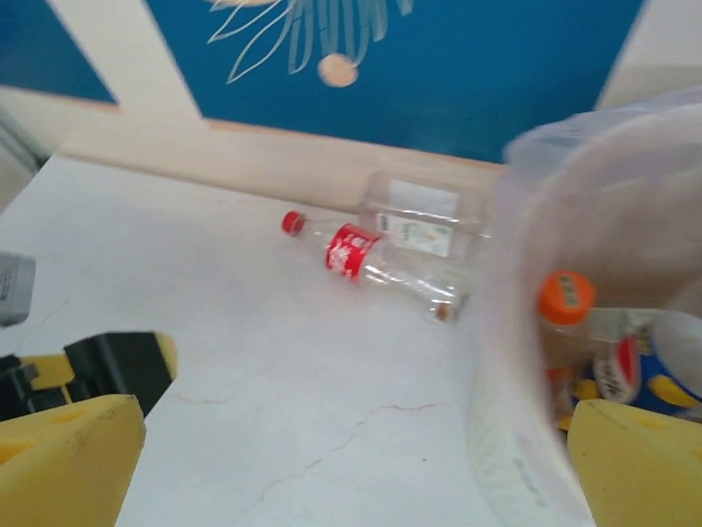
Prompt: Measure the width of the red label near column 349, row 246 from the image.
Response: 0.041 meters

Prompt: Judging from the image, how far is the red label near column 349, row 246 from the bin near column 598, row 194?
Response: 0.263 meters

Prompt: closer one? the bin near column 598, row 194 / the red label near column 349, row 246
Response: the bin

